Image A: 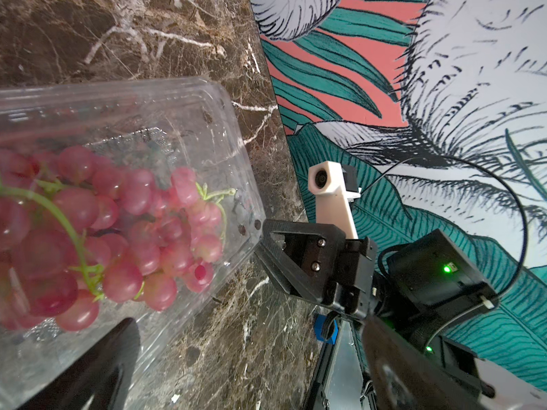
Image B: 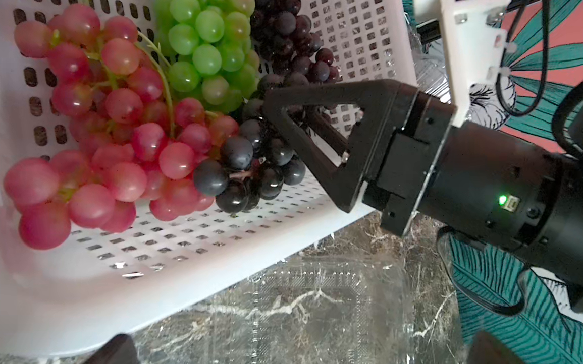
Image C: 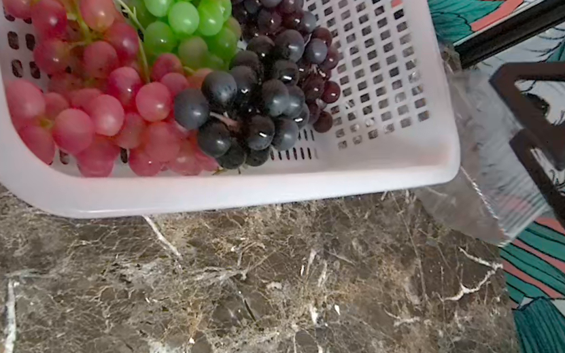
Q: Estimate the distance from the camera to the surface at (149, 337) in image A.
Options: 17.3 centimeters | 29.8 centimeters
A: 17.3 centimeters
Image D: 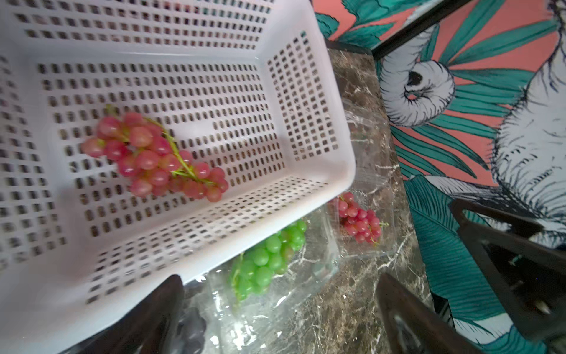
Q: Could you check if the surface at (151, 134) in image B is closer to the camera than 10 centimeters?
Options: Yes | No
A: No
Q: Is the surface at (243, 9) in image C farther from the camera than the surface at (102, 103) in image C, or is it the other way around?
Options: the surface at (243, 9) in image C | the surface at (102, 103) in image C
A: the surface at (243, 9) in image C
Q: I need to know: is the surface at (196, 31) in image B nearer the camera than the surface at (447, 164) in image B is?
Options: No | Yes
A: No
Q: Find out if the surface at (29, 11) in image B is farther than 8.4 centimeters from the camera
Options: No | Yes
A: Yes
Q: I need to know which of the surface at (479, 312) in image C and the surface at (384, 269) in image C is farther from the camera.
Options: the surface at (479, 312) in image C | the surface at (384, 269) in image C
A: the surface at (479, 312) in image C
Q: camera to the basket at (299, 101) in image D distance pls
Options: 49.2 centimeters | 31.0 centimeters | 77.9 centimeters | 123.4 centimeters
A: 31.0 centimeters
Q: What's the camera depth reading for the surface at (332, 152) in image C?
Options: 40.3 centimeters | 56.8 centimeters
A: 40.3 centimeters
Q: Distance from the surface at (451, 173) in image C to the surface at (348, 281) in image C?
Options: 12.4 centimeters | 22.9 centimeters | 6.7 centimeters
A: 12.4 centimeters
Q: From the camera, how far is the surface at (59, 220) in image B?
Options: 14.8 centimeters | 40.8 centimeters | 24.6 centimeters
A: 14.8 centimeters
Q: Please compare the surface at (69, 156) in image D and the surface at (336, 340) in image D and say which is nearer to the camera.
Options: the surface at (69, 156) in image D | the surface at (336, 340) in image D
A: the surface at (69, 156) in image D
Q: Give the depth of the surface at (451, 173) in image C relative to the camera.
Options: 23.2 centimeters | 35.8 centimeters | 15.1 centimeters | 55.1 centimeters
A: 35.8 centimeters
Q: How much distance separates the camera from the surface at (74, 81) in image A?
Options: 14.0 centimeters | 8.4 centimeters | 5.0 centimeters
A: 14.0 centimeters
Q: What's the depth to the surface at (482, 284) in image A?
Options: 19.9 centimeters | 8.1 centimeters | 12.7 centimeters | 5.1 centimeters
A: 19.9 centimeters
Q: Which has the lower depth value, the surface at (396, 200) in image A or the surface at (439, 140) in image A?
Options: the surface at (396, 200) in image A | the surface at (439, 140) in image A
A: the surface at (439, 140) in image A
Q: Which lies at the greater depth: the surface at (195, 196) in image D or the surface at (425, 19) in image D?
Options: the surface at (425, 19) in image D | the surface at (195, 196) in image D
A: the surface at (425, 19) in image D
